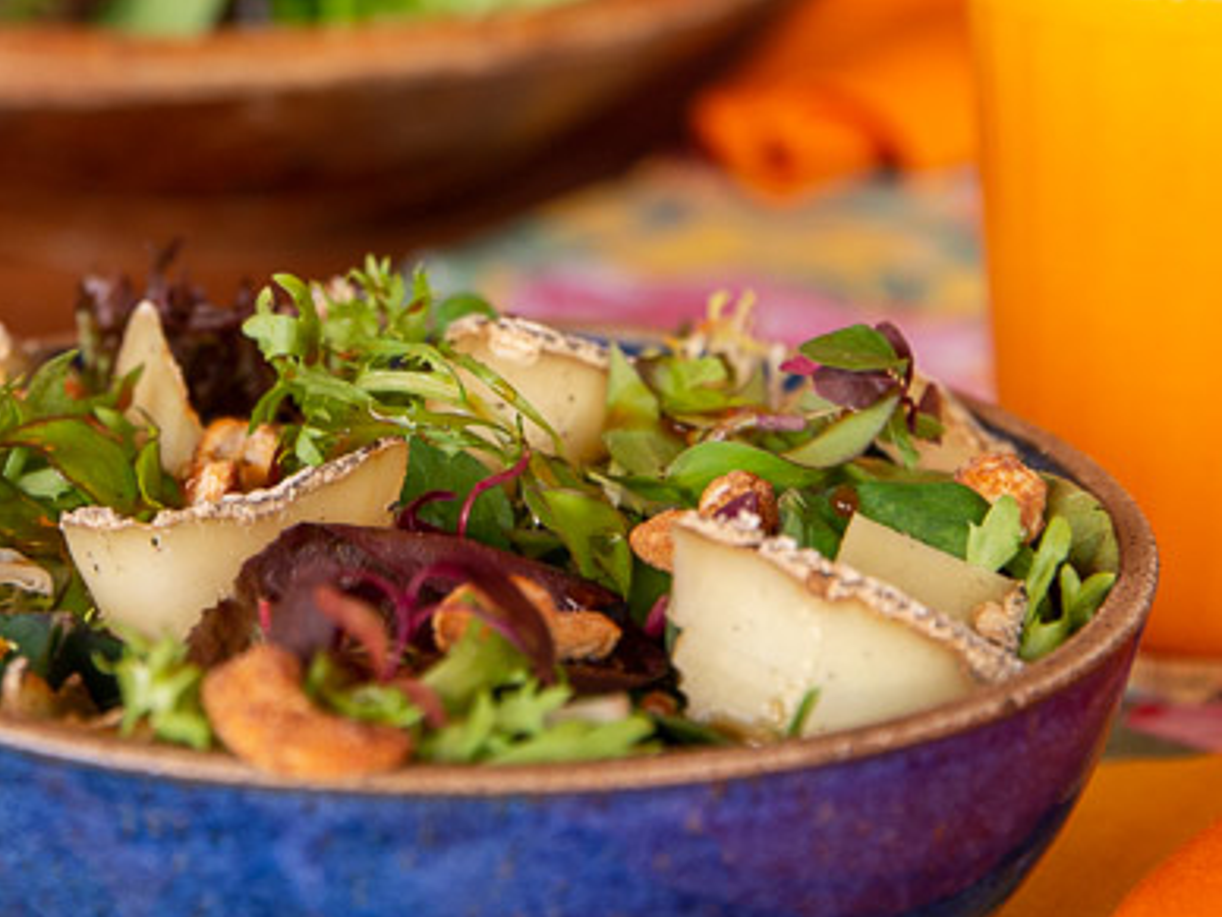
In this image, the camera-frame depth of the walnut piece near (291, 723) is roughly 44 cm.
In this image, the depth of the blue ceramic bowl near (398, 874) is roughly 44 cm.
